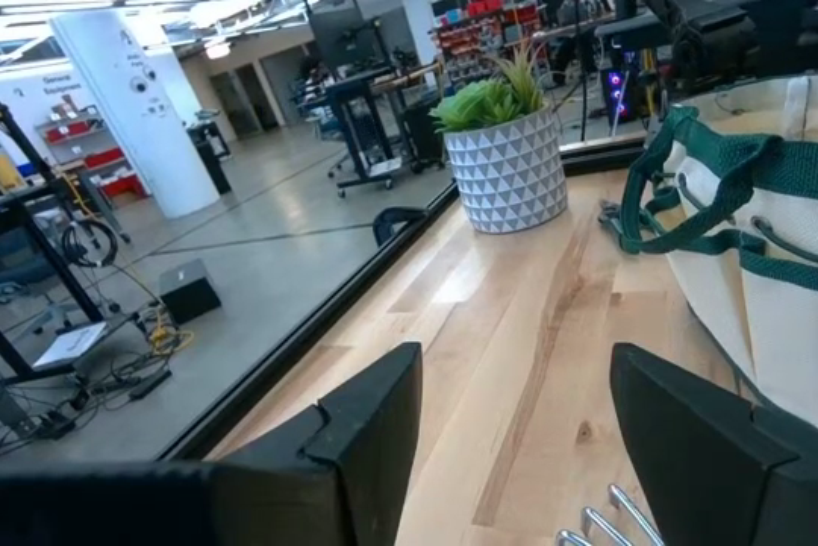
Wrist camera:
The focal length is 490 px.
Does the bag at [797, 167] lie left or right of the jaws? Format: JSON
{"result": "right"}

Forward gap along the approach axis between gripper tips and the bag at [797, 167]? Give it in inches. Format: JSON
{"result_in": 3.1}

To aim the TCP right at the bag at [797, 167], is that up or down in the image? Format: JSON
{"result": "up"}

